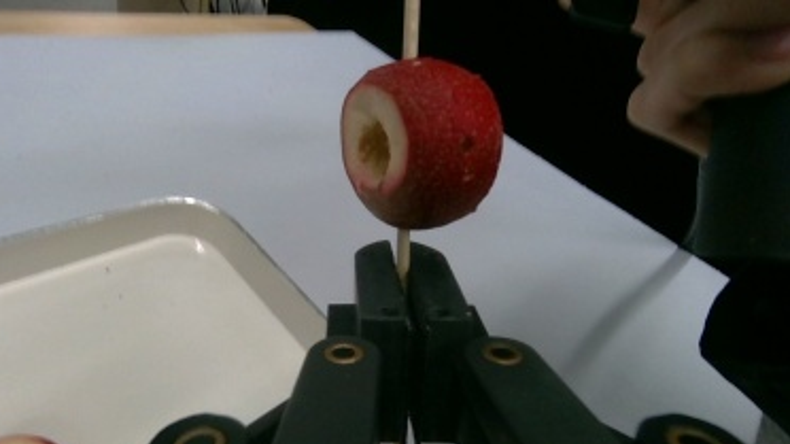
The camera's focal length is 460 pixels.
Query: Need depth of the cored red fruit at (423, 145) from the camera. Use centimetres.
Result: Approx. 8 cm.
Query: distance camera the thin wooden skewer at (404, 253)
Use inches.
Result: Approx. 4 in.
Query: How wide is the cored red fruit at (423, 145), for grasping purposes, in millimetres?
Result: Approx. 30 mm.
